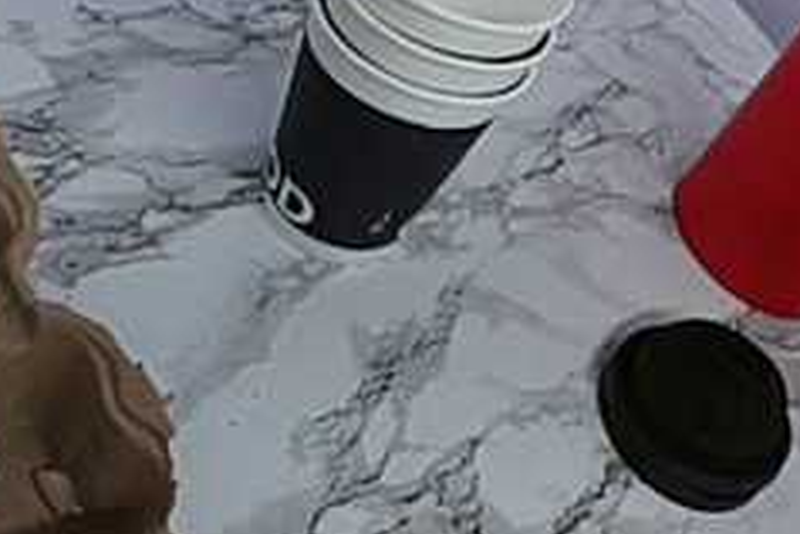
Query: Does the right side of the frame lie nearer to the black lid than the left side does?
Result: yes
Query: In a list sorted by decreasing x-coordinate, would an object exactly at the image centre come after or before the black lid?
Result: after
